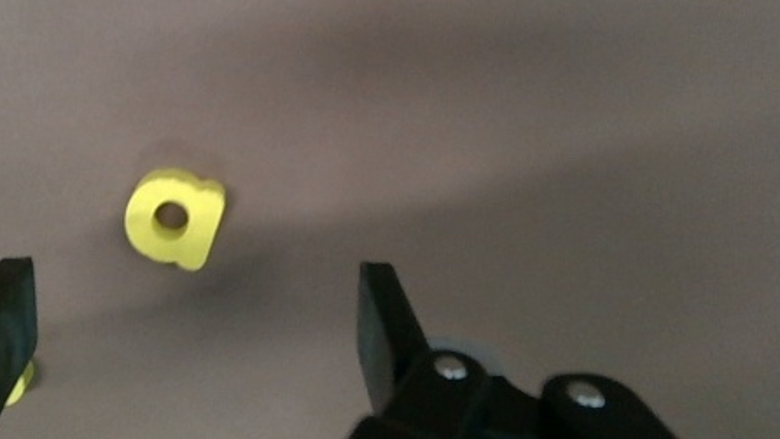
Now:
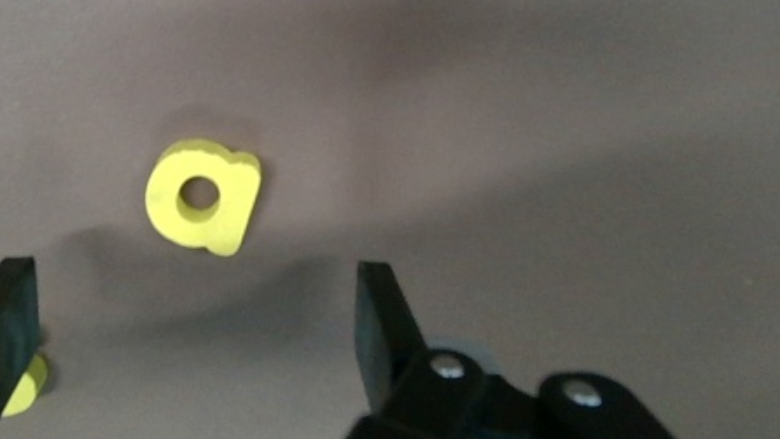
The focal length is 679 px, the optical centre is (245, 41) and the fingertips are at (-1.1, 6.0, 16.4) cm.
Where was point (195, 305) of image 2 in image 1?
[166, 311]
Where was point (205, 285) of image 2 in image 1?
[176, 294]
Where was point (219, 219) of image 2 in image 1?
[188, 238]
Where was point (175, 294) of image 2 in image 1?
[150, 301]
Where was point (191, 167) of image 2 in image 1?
[165, 193]
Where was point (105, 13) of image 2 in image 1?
[97, 57]
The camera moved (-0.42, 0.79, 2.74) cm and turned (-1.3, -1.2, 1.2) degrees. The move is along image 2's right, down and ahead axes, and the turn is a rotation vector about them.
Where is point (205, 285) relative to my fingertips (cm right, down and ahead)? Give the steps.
Same point in image 1: (176, 294)
Lens distortion: small
Without the rotation = (176, 294) rotated by (1.3, 1.2, -1.2) degrees = (196, 277)
Parallax in x = 196 − 205 = -9 px, too small to triangulate
Estimated depth ≈ 17.0 cm
Right of the camera = (x − centre x) × depth / focal length = (205 − 245) × 17.0 / 679 = -1.0 cm
Down from the camera = (y − centre y) × depth / focal length = (285 − 41) × 17.0 / 679 = 6.1 cm
From the fingertips = (right, down, depth) − fingertips = (-1.0, 6.1, 17.0) − (-1.1, 6.0, 16.4) = (0.1, 0.1, 0.6) cm
Would closing now pinch that exact spot? maybe
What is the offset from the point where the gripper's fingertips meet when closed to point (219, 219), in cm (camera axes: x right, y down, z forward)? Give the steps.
Same point in image 1: (188, 238)
Lens distortion: small
Without the rotation = (188, 238) rotated by (1.3, 1.2, -1.2) degrees = (207, 222)
Parallax in x = 207 − 219 = -12 px
Pixels from centre = 207 − 245 = -38 px
Depth = (focal length × move right − pixels from centre × move ahead) / parallax = (679 × (-0.42) − (-38) × 2.74) / (-12) = (-285.18 − (-104.12)) / (-12) = -181.06 / (-12) = 15.1 cm
Right of the camera = (x − centre x) × depth / focal length = (219 − 245) × 15.1 / 679 = -0.6 cm
Down from the camera = (y − centre y) × depth / focal length = (219 − 41) × 15.1 / 679 = 4.0 cm
From the fingertips = (right, down, depth) − fingertips = (-0.6, 4.0, 15.1) − (-1.1, 6.0, 16.4) = (0.5, -2.0, -1.3) cm
Would closing now pinch that exact spot? no
